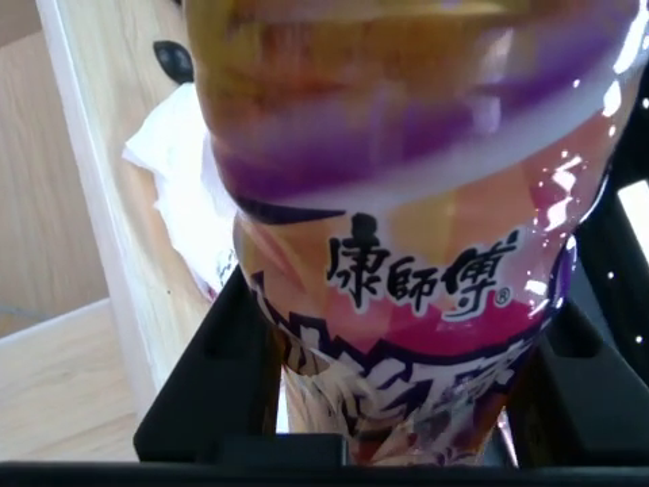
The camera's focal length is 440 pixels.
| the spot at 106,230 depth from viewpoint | 0.376 metres |
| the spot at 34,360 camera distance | 0.339 metres |
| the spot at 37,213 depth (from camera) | 1.056 metres |
